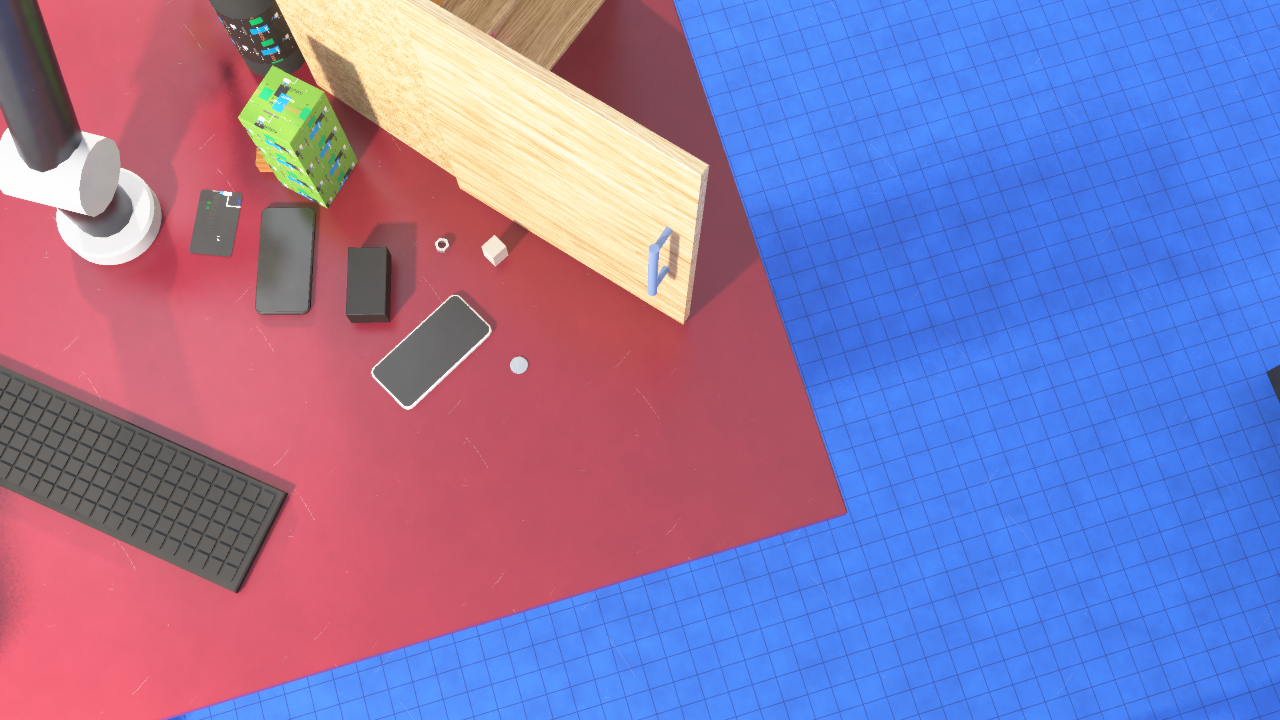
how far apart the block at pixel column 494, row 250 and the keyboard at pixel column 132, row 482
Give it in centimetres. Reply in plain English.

Best guess: 51 cm.

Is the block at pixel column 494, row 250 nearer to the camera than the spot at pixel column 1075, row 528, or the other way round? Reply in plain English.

the block at pixel column 494, row 250

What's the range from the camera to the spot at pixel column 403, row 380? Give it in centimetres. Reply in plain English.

I'd estimate 167 cm.

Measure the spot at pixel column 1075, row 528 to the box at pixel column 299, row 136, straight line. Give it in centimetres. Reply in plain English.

About 157 cm, straight-line.

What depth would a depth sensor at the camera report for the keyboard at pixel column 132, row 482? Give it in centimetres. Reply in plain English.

Around 163 cm.

